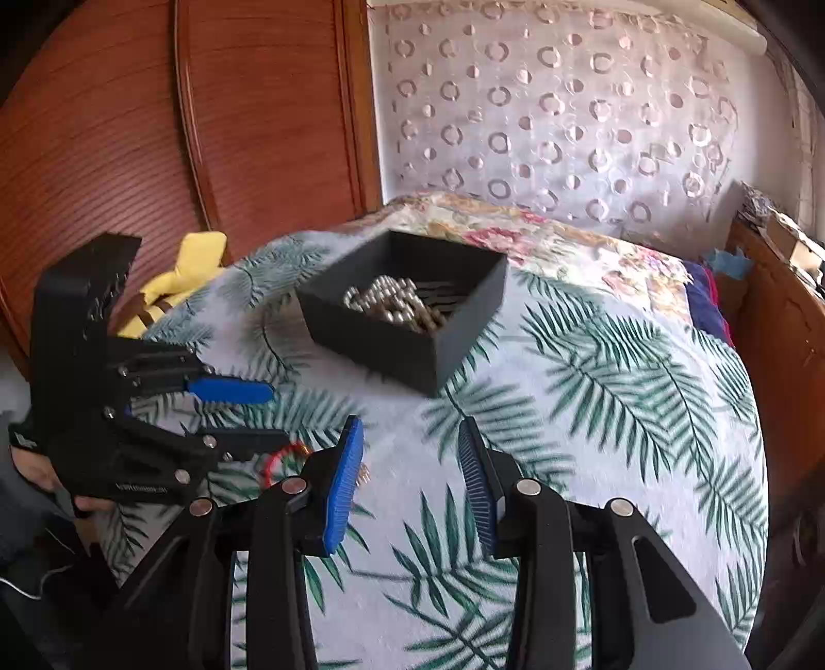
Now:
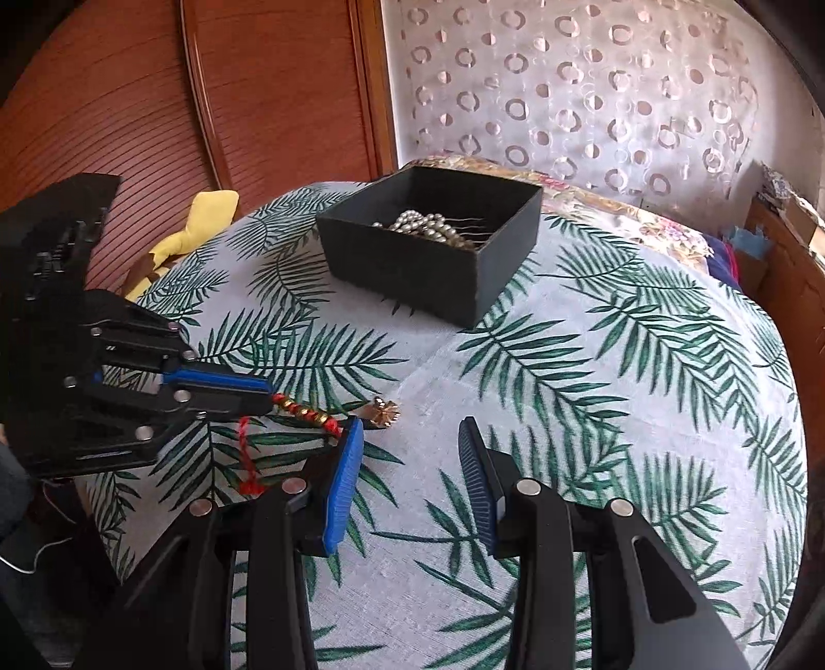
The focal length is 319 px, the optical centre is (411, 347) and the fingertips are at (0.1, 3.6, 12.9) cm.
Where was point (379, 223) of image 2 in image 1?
[356, 289]
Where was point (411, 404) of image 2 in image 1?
[380, 466]
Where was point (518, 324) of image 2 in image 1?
[477, 390]
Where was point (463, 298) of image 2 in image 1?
[426, 372]
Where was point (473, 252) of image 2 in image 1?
[433, 338]
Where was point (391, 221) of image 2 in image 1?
[367, 286]
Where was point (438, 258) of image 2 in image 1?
[402, 340]
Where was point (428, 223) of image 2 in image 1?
[399, 293]
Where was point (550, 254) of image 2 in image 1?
[515, 314]
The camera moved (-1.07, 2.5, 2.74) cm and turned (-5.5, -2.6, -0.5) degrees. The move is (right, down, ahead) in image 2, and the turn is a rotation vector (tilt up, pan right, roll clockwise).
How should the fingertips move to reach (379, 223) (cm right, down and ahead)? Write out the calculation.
Match in image 1: (356, 289)
Lens distortion: too large to triangulate
Depth by eye ~ 26.5 cm
Right of the camera ~ -2.8 cm
Down from the camera ~ -10.9 cm
From the fingertips = (right, down, depth) - fingertips = (-2.8, -10.9, 26.5) - (0.1, 3.6, 12.9) = (-2.9, -14.5, 13.6) cm
Is that point where the fingertips would close? no
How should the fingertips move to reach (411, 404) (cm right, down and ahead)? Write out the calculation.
Match in image 1: (380, 466)
Lens distortion: too large to triangulate
Depth by eye ~ 16.5 cm
Right of the camera = (x - centre x) * depth / focal length = (411 - 411) * 16.5 / 319 = 0.0 cm
Down from the camera = (y - centre y) * depth / focal length = (404 - 347) * 16.5 / 319 = 2.9 cm
From the fingertips = (right, down, depth) - fingertips = (0.0, 2.9, 16.5) - (0.1, 3.6, 12.9) = (-0.1, -0.7, 3.6) cm
Is that point where the fingertips would close? no
